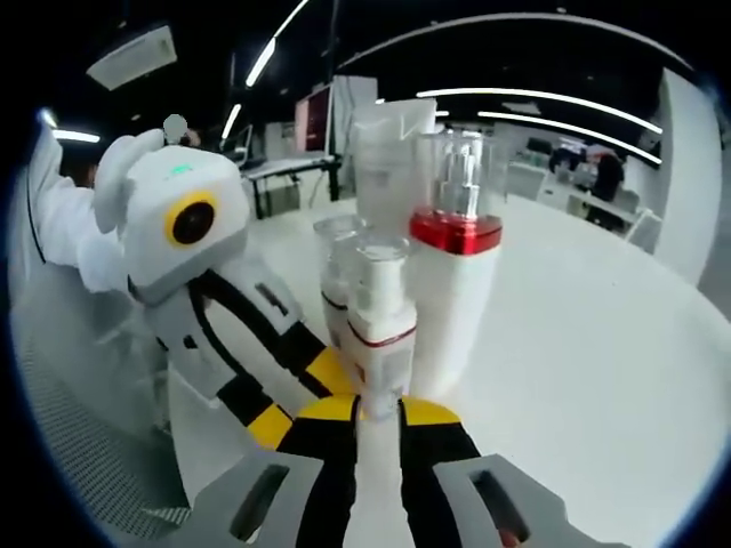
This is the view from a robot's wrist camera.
* **the spot at (551, 331) depth (from camera):** 0.214 m
* **the spot at (376, 123) camera range:** 0.119 m
* **range the spot at (376, 123) to the spot at (438, 97):** 5.546 m
* **depth at the spot at (263, 260):** 0.141 m
